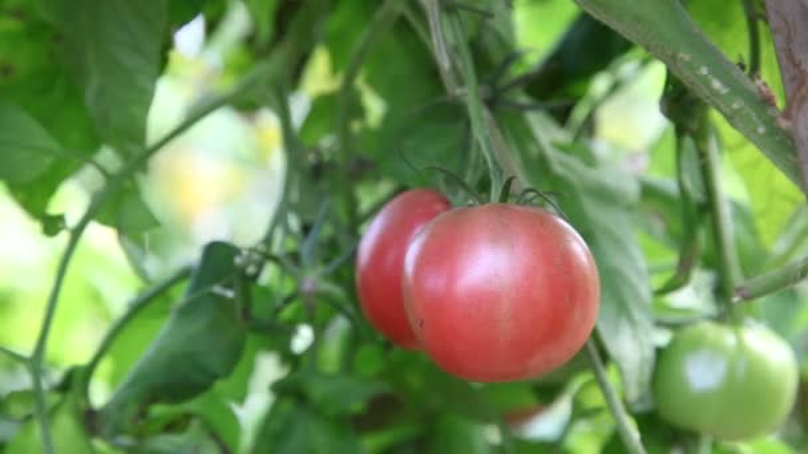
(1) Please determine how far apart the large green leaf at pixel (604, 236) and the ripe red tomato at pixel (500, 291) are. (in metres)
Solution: Estimated: 0.160 metres.
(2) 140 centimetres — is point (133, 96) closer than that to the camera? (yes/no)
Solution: yes
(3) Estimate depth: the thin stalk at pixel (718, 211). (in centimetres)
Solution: It's roughly 72.6 centimetres from the lens.
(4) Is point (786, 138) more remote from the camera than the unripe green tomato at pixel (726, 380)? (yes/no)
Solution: no
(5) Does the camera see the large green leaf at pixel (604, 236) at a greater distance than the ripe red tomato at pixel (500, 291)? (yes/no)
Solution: yes
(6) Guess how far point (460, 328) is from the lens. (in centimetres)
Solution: 56.2 centimetres or so.
